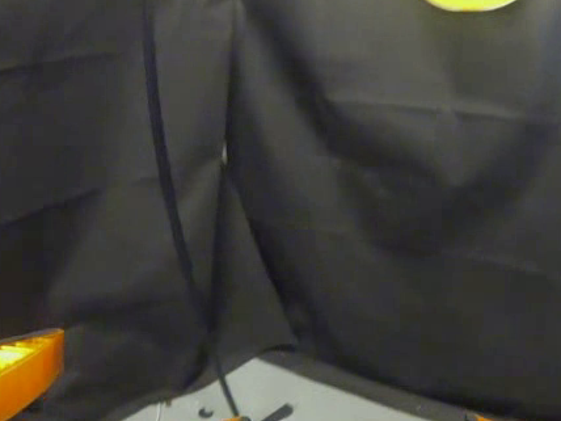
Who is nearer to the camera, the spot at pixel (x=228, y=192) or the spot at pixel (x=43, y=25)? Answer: the spot at pixel (x=43, y=25)
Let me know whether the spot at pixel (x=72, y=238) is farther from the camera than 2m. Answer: no
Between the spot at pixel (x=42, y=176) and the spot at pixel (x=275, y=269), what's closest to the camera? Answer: the spot at pixel (x=42, y=176)
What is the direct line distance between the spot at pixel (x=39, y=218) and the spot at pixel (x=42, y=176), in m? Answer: 0.127m
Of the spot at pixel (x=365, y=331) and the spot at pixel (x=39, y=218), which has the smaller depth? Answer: the spot at pixel (x=39, y=218)
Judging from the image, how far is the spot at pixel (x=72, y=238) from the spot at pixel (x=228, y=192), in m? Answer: 0.442m
